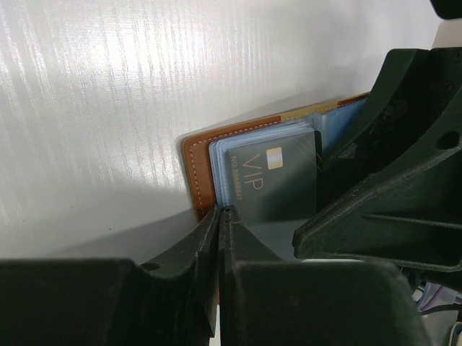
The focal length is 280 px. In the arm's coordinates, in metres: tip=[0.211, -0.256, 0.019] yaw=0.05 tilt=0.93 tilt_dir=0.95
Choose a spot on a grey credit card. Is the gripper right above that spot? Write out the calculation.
Grey credit card: at (273, 172)
Where the gripper would land: (212, 208)
Error right in the image ≈ 0.029 m
Error up in the image ≈ 0.020 m
Image right, in the arm's axes = (cos(yaw), sin(yaw)) = (cos(0.05), sin(0.05)) = (0.999, 0.050)
Image up, in the arm's axes = (-sin(yaw), cos(yaw)) = (-0.050, 0.999)
Move = error right · image right + error up · image up = 0.029 · (0.999, 0.050) + 0.020 · (-0.050, 0.999) = (0.028, 0.021) m
Goal = tip + move = (0.211, -0.256) + (0.028, 0.021) = (0.239, -0.235) m
Length of the move = √(0.028² + 0.021²) = 0.035 m
Lined up (within 0.02 m)? 0.035 ≥ 0.02, so no
